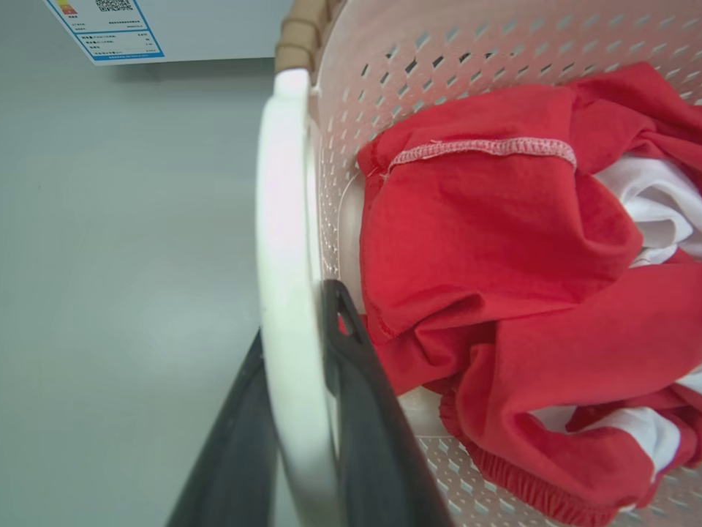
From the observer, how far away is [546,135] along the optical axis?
15.4 cm

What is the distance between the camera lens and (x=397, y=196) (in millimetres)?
164

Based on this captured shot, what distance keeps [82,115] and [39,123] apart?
0.150 ft

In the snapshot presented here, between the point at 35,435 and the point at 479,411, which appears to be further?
the point at 35,435

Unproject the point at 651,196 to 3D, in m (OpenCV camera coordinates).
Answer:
(0.140, -0.031, 0.180)

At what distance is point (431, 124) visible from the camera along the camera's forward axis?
170 millimetres

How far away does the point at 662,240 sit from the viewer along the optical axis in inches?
7.05

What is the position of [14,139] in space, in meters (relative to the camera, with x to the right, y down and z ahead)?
(-0.336, -0.127, 0.316)

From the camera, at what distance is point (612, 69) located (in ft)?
0.632

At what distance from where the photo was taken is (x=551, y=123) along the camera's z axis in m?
0.158

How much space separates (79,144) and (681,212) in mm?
457

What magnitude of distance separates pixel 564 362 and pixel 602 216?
63 millimetres

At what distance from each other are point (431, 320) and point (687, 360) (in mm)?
101

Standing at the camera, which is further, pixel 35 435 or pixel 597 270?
pixel 35 435

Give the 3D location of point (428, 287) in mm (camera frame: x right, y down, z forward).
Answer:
(32, 10, 157)

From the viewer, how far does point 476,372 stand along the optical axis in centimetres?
15.1

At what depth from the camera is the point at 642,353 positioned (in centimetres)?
15.1

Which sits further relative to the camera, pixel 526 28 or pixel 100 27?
pixel 100 27

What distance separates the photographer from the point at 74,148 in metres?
0.324

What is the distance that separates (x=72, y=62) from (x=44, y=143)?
0.301 feet

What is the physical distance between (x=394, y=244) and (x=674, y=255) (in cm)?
13.7
